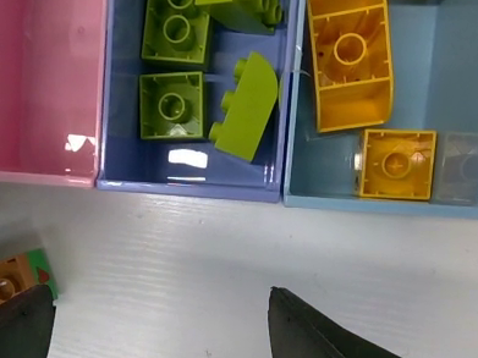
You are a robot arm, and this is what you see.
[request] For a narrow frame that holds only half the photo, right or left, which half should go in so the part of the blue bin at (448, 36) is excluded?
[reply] left
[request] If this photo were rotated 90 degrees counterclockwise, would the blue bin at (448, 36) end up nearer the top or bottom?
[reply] top
